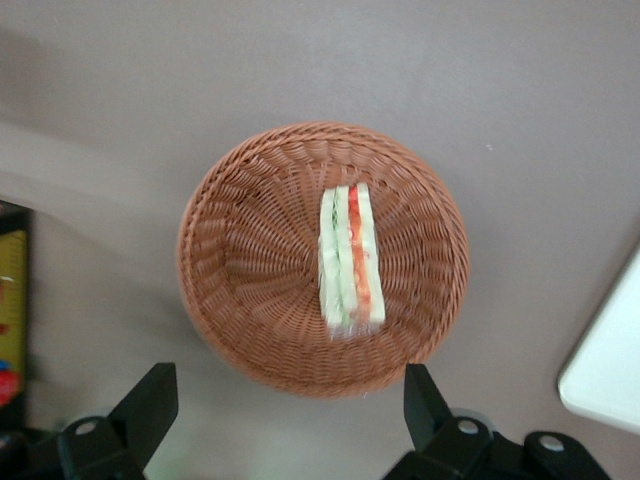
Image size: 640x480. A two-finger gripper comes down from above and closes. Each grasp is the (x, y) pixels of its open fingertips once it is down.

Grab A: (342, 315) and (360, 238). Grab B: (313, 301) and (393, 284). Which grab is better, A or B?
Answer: B

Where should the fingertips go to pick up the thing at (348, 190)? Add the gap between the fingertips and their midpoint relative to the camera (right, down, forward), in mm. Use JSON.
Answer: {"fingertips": [[310, 283], [393, 273]], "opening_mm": 75, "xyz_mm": [25, 29, 347]}

